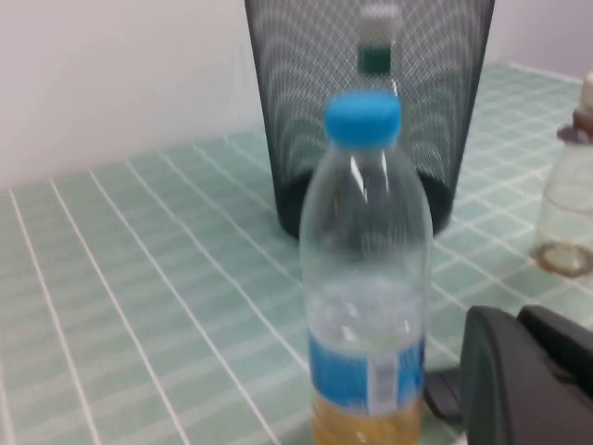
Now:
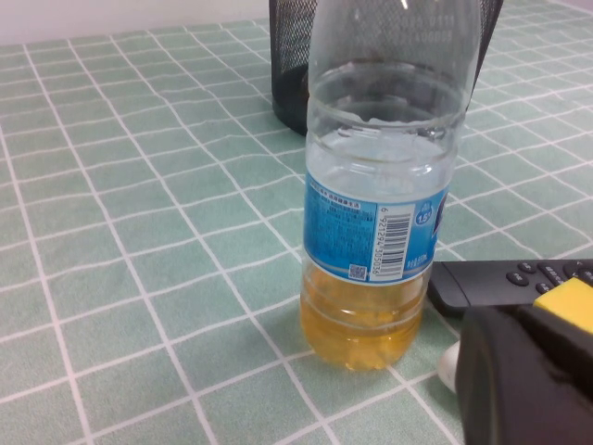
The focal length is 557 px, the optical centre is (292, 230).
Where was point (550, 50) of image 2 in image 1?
[529, 126]
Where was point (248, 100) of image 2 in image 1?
[256, 214]
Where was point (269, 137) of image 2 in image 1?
[277, 250]
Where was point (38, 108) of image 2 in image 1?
[71, 245]
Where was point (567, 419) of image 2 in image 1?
on the gripper
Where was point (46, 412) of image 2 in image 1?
out of view
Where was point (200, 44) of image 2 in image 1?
[209, 159]
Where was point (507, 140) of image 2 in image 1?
[493, 229]
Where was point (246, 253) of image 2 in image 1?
[265, 374]
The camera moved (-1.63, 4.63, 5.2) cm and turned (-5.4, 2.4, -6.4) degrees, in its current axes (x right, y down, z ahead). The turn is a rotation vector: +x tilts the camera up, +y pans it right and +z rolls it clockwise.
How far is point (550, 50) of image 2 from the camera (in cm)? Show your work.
Match in image 1: (529, 126)
Lens distortion: small
Without the rotation = (529, 126) rotated by (5.4, -2.4, 6.4) degrees = (519, 99)
Shift in y = 99 − 50 = 49 px
Pixels from centre = 99 − 230 = -131 px
Depth = (focal length × move down − pixels from centre × move ahead) / shift = (557 × 4.63 − (-131) × 5.2) / 49 = (2578.91 − (-681.2)) / 49 = 3260.11 / 49 = 66.5 cm
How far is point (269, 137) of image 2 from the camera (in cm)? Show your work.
Match in image 1: (277, 250)
Lens distortion: small
Without the rotation = (277, 250) rotated by (5.4, -2.4, 6.4) degrees = (254, 194)
Shift in y = 194 − 137 = 57 px
Pixels from centre = 194 − 230 = -36 px
Depth = (focal length × move down − pixels from centre × move ahead) / shift = (557 × 4.63 − (-36) × 5.2) / 57 = (2578.91 − (-187.2)) / 57 = 2766.11 / 57 = 48.5 cm
